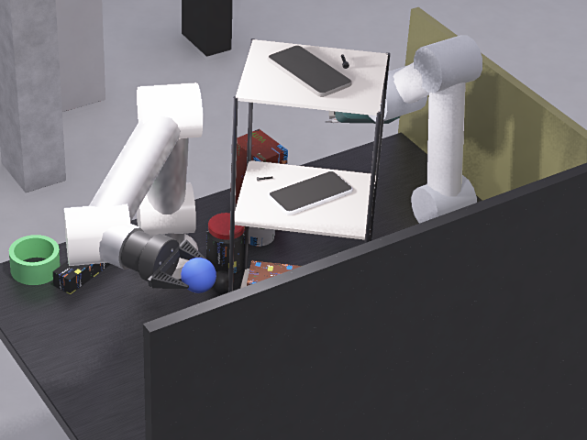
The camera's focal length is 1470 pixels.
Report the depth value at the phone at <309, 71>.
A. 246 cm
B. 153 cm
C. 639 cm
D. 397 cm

A

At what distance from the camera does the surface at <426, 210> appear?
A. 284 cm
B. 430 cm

A

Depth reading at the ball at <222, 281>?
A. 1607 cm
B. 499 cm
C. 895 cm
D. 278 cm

D

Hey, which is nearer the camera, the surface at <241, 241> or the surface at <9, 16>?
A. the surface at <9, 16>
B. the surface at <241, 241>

B

